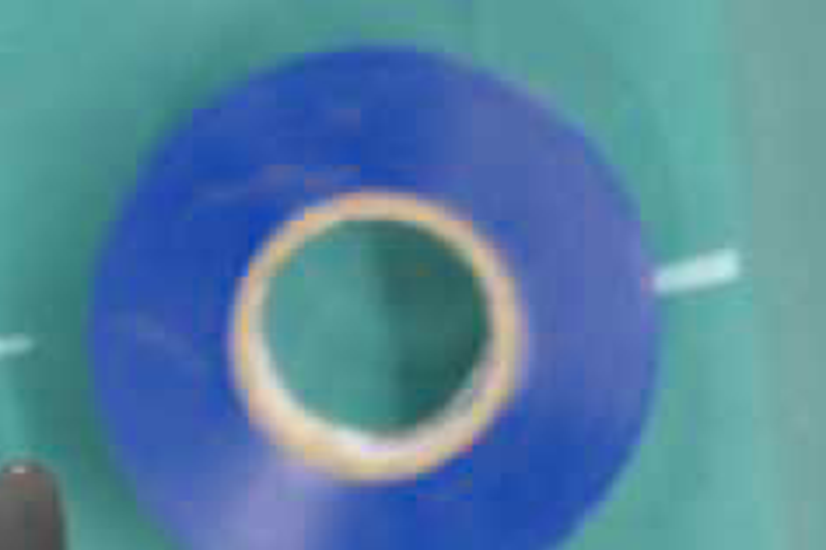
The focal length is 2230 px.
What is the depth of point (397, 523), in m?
0.300
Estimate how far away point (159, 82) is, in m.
0.309
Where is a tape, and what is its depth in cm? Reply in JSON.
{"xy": [313, 513], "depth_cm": 30.0}
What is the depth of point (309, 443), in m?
0.301
